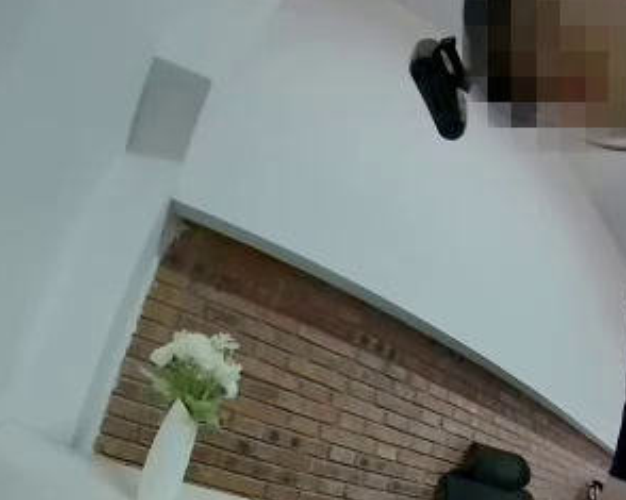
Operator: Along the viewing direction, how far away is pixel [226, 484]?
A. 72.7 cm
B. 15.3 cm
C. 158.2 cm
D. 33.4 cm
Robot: A.
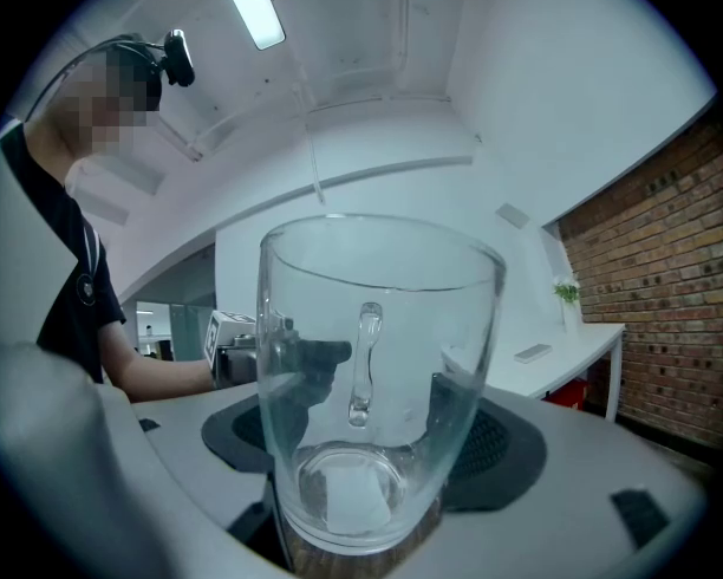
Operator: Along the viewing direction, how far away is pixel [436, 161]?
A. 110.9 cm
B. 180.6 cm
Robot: A.
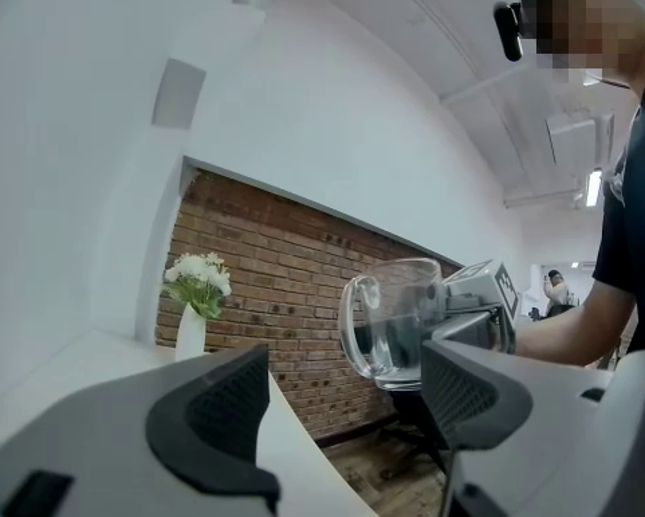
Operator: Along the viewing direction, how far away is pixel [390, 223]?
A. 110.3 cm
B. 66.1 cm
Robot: A.
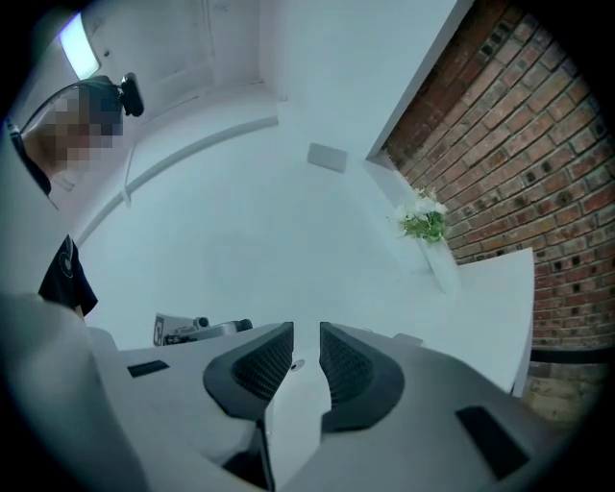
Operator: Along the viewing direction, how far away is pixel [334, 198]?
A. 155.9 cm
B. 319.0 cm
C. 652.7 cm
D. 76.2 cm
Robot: D.
